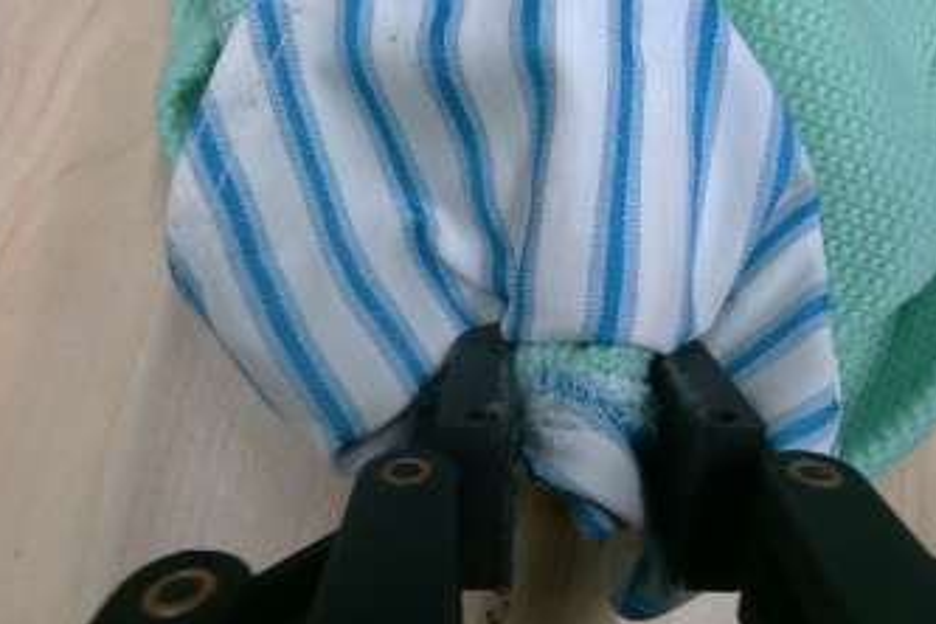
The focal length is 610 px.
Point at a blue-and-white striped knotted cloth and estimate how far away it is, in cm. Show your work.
Position in the image: (468, 161)
Edges: (169, 230), (818, 223)
Size in pixels = √((818 − 169)² + (230 − 223)²) = 649 px
Real size ≈ 8.8 cm
Depth = focal length × real size / size in pixels = 610 × 8.8 / 649 = 8.3 cm
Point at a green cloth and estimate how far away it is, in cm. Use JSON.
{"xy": [923, 85], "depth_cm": 10.2}
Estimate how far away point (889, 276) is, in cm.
10.1
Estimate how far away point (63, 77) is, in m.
0.118
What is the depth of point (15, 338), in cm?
11.0
